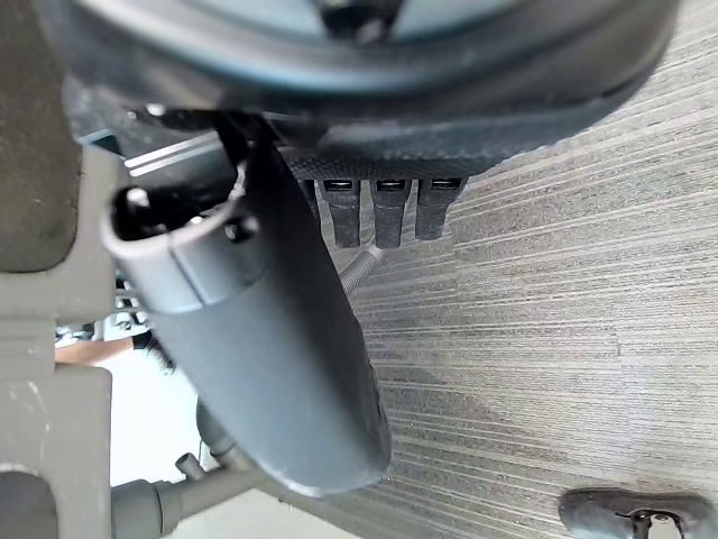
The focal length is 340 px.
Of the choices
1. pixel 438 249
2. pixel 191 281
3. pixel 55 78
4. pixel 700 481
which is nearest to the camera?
pixel 191 281

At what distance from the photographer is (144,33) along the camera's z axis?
0.039m

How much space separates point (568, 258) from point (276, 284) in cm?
62.4

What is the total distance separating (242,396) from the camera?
6.1cm

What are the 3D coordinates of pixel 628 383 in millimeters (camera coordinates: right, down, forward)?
(404, 165, 514)

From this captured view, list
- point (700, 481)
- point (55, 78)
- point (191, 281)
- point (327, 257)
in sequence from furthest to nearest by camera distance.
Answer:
1. point (700, 481)
2. point (55, 78)
3. point (327, 257)
4. point (191, 281)

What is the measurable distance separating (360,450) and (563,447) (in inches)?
25.21

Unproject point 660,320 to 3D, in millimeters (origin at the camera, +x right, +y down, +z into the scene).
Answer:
(435, 67, 494)

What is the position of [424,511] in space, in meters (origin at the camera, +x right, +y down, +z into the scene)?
(0.124, 0.487, 0.698)

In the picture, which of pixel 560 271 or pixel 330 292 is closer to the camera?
pixel 330 292

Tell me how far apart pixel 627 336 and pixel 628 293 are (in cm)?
6.5

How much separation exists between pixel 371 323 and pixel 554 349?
1.230 feet

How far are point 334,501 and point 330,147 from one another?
96.3 cm

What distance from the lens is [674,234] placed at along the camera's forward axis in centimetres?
48.6

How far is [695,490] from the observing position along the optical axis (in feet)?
1.505

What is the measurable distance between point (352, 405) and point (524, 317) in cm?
59.7

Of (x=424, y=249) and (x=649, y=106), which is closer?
(x=649, y=106)

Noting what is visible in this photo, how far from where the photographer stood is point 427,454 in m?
0.698

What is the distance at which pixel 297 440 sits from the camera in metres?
0.069

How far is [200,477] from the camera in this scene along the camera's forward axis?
42.7 cm

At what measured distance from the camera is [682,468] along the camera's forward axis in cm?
47.0

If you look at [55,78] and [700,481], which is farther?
[700,481]

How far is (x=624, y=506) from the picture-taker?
507mm
